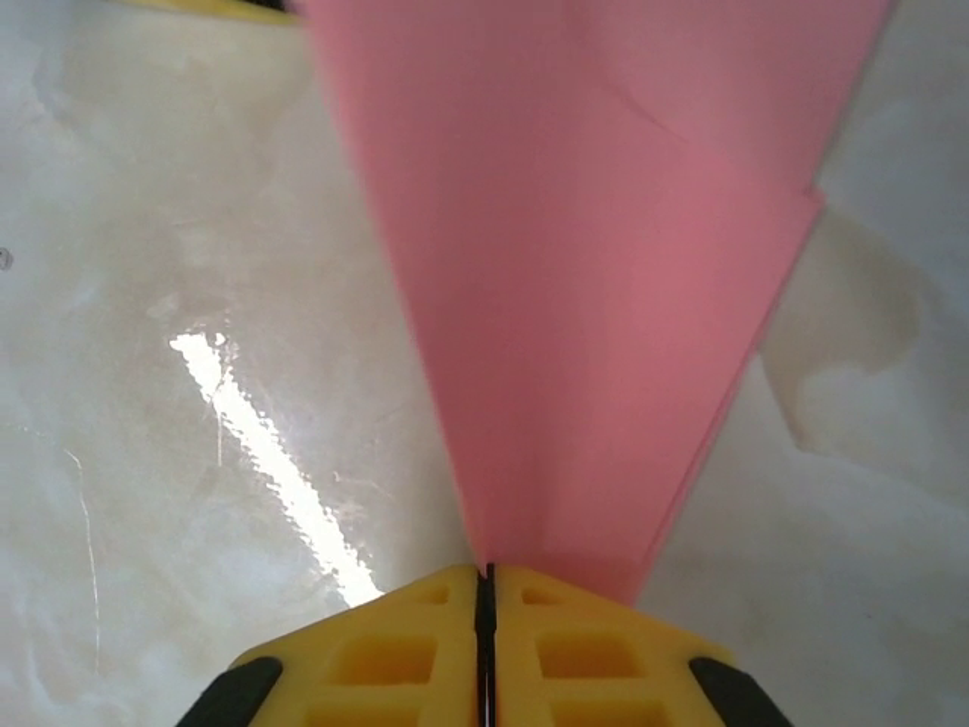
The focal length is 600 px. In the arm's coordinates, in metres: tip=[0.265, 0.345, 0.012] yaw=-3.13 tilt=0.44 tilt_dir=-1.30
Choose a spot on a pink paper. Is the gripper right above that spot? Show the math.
Pink paper: pixel (594, 261)
Spot straight below the gripper: (489, 591)
Gap right in the image ≈ 0.017 m
Gap up in the image ≈ 0.052 m
Image right, in the arm's axes = (cos(yaw), sin(yaw)) = (cos(-3.13), sin(-3.13)) = (-1.000, -0.012)
Image up, in the arm's axes = (-sin(yaw), cos(yaw)) = (0.012, -1.000)
Move = gap right × image right + gap up × image up = 0.017 × (-1.000, -0.012) + 0.052 × (0.012, -1.000) = (-0.016, -0.052) m
New position = tip + move = (0.265, 0.345) + (-0.016, -0.052) = (0.249, 0.293) m
Length of the move = √((-0.016)² + (-0.052)²) = 0.054 m
Lined up (within 0.02 m)? 0.054 ≥ 0.02, so no
